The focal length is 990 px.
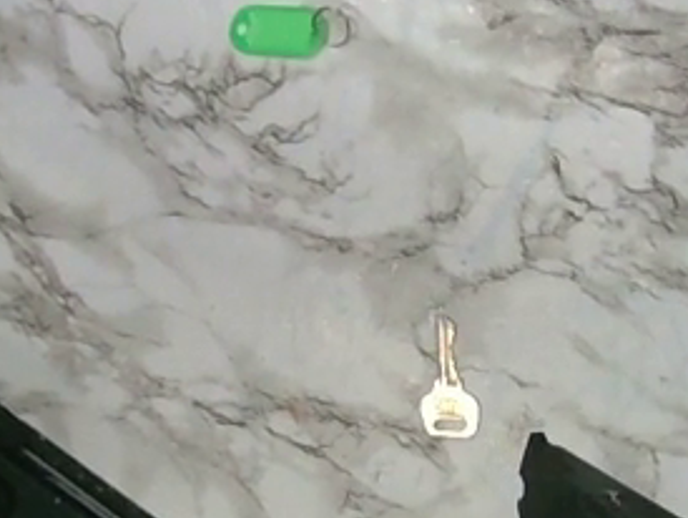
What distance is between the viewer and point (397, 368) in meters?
0.441

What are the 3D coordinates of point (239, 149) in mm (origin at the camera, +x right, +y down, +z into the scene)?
(-50, -51, 470)

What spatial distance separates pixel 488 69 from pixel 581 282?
0.097 meters

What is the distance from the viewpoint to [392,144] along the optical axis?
0.440 m

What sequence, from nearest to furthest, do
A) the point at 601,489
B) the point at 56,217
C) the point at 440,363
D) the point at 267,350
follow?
the point at 601,489 < the point at 440,363 < the point at 267,350 < the point at 56,217

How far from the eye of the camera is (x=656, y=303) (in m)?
0.399

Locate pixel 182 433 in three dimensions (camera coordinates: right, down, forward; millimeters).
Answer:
(-81, 88, 486)

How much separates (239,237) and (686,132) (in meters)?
0.201

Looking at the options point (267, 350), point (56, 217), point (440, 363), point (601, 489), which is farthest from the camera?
point (56, 217)

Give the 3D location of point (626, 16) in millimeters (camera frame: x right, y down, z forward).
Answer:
(110, -94, 402)

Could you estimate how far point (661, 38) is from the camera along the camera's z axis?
0.397 meters

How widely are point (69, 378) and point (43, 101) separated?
14.6cm

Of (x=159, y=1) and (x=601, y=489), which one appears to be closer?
(x=601, y=489)

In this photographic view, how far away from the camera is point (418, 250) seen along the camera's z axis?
0.437 metres

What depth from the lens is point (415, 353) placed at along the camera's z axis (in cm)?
43.8

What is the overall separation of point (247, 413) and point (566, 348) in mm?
155

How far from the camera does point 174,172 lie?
0.484 meters

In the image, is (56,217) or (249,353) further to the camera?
(56,217)

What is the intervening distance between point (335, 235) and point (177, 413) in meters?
0.124

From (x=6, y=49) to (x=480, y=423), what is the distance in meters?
0.316

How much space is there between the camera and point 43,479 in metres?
0.525

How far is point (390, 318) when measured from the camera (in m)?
0.442

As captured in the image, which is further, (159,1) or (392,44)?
(159,1)
